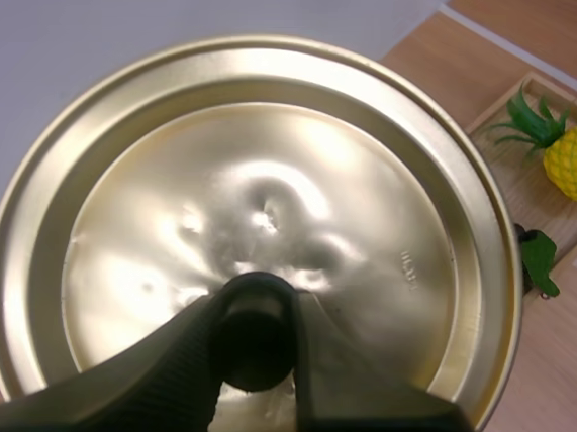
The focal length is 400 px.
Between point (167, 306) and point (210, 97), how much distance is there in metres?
0.088

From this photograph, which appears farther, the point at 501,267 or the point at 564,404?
the point at 564,404

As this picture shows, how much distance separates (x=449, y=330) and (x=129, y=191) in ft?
0.479

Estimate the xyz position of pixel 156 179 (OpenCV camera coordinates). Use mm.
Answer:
(-55, -15, 166)

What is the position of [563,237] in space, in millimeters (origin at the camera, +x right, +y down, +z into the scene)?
(263, 21, 363)

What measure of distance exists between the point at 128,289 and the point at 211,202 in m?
0.049

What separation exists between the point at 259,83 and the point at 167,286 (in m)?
0.091

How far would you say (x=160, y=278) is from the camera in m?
0.162

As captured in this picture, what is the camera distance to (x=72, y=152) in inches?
6.25

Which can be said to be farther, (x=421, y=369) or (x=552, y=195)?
(x=552, y=195)

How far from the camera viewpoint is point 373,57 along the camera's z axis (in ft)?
1.610

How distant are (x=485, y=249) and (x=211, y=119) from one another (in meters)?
0.127

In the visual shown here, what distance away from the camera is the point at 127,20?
0.873ft

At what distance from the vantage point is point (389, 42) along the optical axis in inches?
19.33

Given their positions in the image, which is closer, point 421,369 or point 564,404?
point 421,369

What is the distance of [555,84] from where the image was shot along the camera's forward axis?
432 mm

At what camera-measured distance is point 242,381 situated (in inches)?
4.42

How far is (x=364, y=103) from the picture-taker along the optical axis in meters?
0.163

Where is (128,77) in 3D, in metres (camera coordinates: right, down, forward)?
(-0.064, -0.056, 0.160)

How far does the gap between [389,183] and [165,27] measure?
0.711ft

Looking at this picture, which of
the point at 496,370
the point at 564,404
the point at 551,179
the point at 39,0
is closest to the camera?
the point at 496,370

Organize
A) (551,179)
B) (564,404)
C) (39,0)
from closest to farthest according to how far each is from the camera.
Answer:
1. (39,0)
2. (564,404)
3. (551,179)

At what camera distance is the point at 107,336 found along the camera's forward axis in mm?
161
